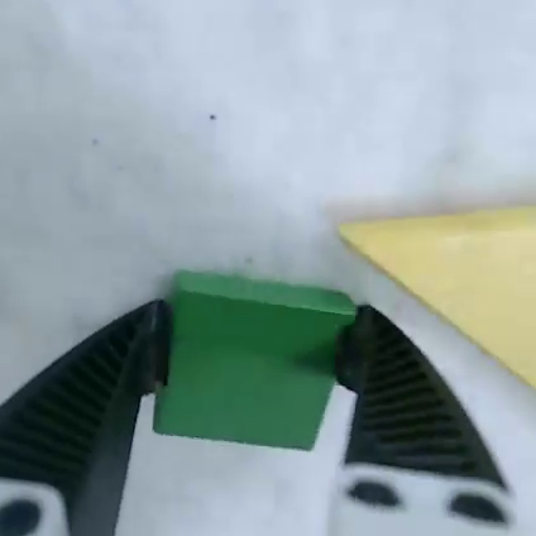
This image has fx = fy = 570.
For my lab report, what is the width of the green square (millimetres)? Format: JSON
Answer: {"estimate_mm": 33}
